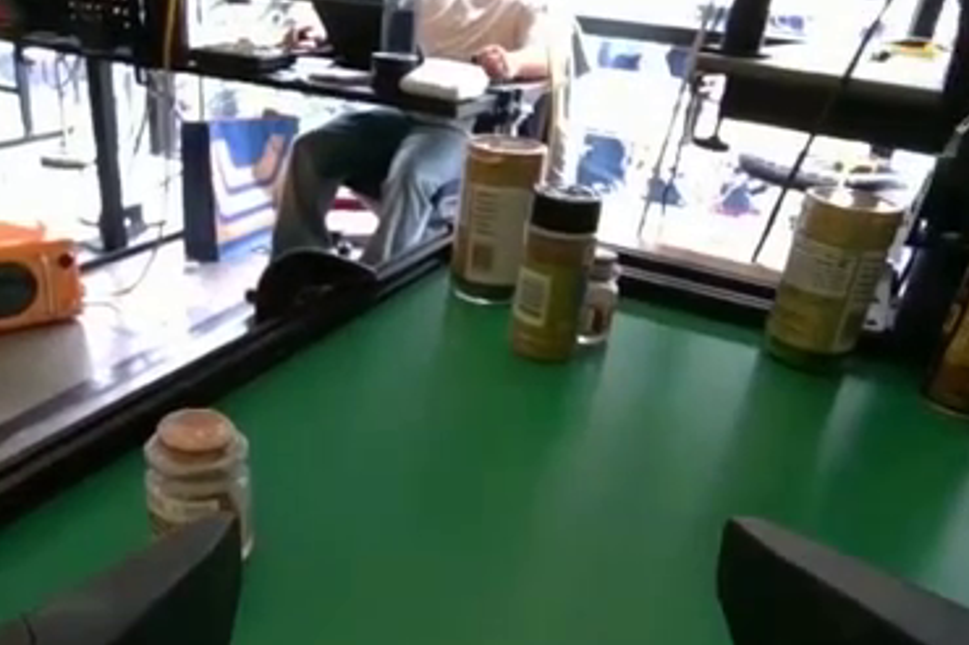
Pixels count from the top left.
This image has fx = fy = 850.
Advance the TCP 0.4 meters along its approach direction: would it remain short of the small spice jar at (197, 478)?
No
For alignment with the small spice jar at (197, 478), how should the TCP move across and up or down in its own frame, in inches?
Left: 3.5 inches, down: 3.1 inches
